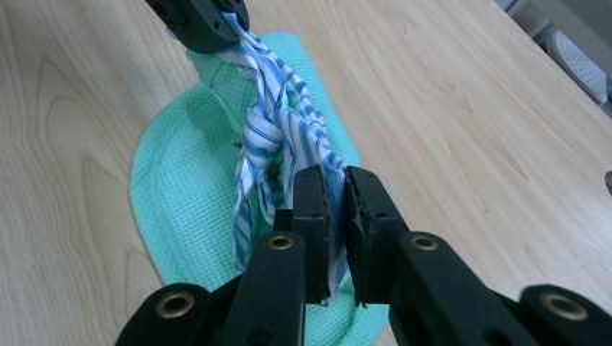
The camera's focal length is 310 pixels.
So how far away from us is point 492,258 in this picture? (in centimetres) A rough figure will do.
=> 21 cm
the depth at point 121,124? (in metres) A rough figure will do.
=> 0.18 m
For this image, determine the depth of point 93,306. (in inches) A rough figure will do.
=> 5 in
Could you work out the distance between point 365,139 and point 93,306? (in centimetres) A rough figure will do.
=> 18 cm
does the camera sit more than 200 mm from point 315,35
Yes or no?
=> yes
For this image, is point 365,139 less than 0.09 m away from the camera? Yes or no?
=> no
